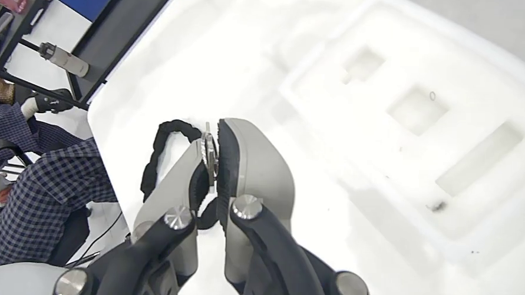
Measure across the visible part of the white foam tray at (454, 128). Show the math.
Real size ~ 20.3 cm
Edges: (373, 184), (499, 48)
Apparent size = sqrt((499 - 373)**2 + (184 - 48)**2) = 185 px
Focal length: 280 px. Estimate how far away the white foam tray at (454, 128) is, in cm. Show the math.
Distance from the camera = focal length * real size / apparent size = 280 * 20.3 / 185 = 30.7 cm
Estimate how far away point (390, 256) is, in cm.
33.2
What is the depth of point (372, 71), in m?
0.368
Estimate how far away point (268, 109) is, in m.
0.475
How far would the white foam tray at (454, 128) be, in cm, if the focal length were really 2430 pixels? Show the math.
Distance from the camera = focal length * real size / apparent size = 2430 * 20.3 / 185 = 266.6 cm
